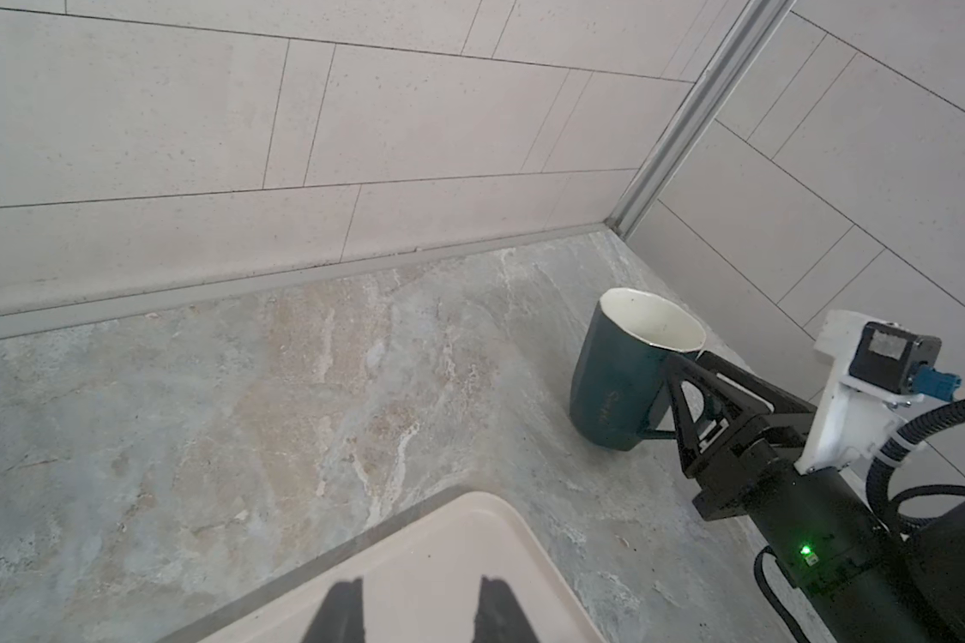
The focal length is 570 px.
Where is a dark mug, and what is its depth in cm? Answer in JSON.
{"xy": [625, 361], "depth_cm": 44.4}
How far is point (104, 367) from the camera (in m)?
0.398
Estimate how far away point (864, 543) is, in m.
0.311
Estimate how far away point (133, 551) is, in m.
0.327
